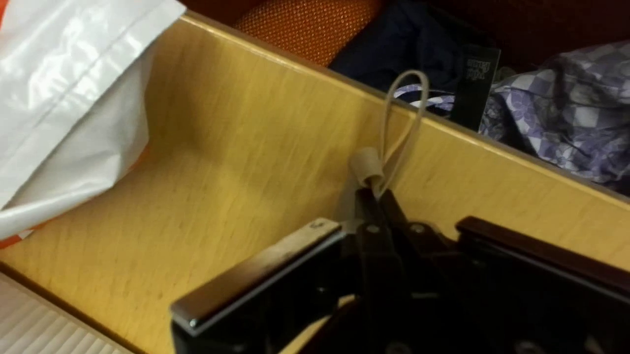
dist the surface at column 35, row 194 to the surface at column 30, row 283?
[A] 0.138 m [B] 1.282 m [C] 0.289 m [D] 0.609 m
[A]
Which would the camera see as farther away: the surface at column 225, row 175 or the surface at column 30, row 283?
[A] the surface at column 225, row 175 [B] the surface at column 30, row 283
[B]
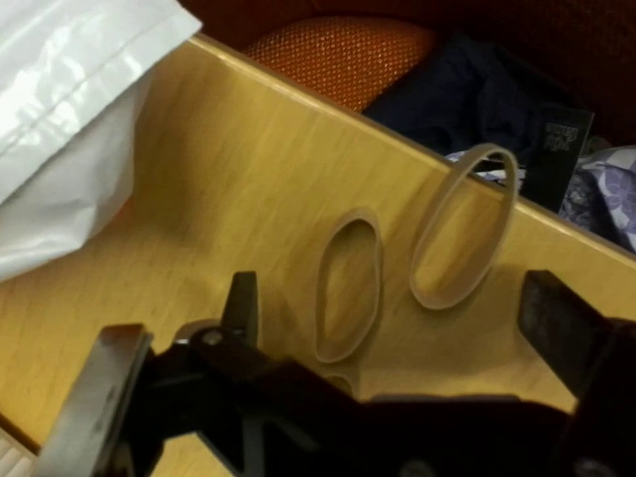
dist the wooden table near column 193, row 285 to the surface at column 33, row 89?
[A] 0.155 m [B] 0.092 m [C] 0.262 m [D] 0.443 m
[B]
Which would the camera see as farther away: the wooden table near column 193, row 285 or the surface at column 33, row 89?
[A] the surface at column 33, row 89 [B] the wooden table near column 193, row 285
[B]
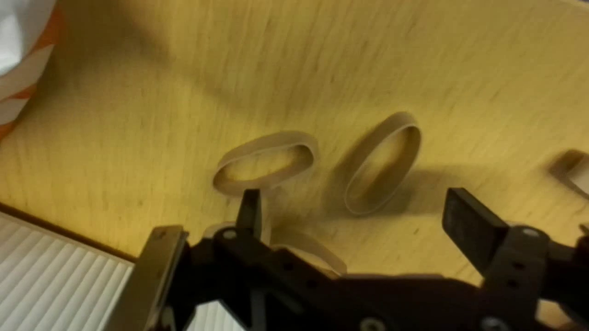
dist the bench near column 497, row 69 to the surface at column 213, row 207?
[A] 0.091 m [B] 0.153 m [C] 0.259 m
[B]
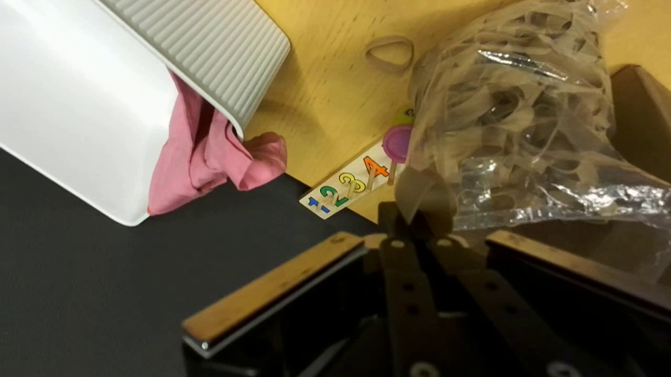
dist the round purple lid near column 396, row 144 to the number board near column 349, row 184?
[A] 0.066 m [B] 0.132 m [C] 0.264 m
[B]
